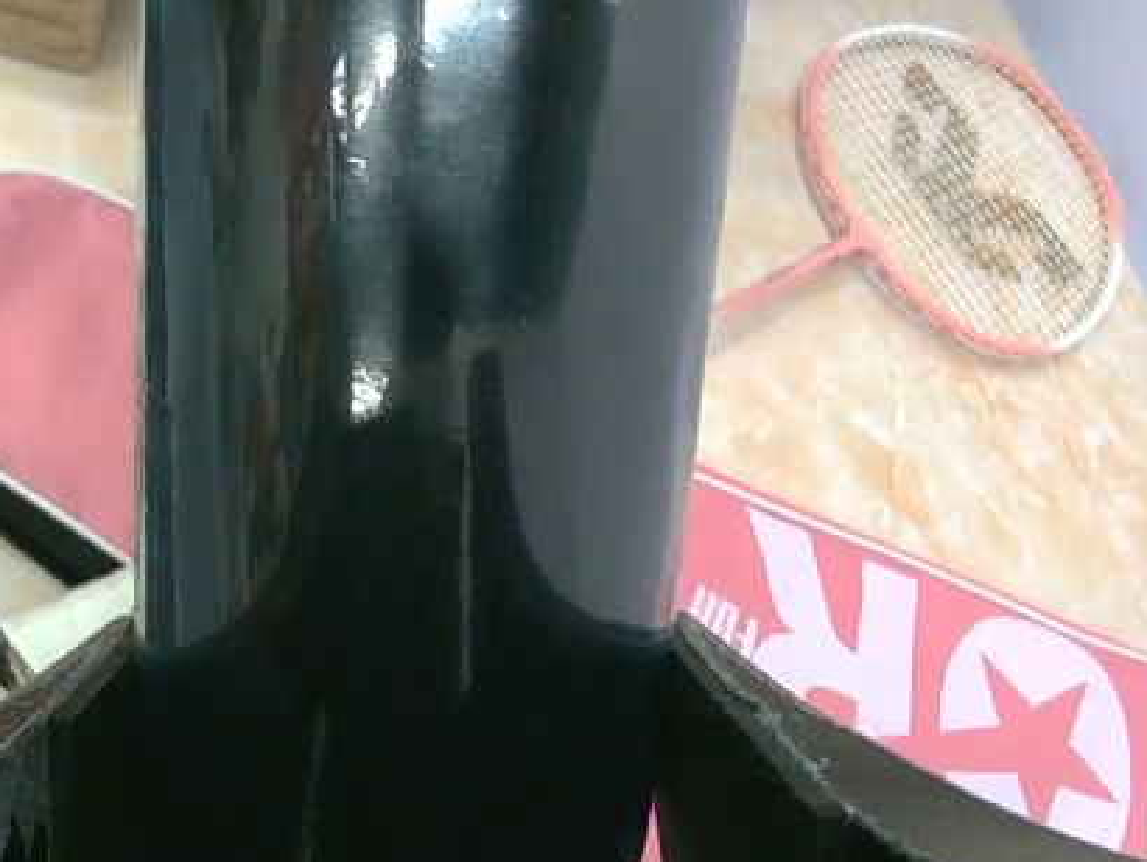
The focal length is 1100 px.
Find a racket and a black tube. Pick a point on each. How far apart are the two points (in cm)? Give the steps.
Racket: at (955, 180), depth: about 57.5 cm
Black tube: at (440, 43), depth: about 9.0 cm
Offset across the image: about 30.4 cm
Depth offset = 57.5 - 9.0 = 48.5 cm
Distance = sqrt(offset across the image^2 + depth offset^2) = sqrt(30.4^2 + 48.5^2) = 57.2 cm
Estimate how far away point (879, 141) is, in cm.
56.4
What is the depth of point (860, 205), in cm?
53.7
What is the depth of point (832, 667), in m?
0.407
